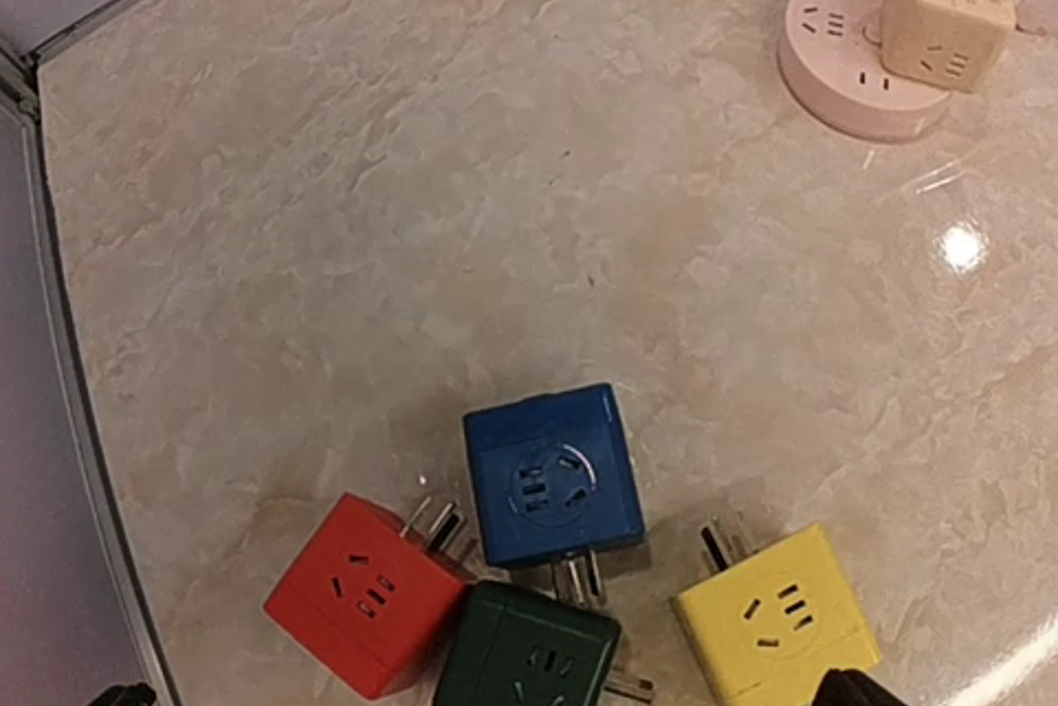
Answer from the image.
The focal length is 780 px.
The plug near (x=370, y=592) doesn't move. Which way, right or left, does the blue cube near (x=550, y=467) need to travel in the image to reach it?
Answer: left
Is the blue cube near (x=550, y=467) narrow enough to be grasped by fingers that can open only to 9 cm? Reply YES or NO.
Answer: YES
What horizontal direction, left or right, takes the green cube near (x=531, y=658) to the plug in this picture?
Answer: left
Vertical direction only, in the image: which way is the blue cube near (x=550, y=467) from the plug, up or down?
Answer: up
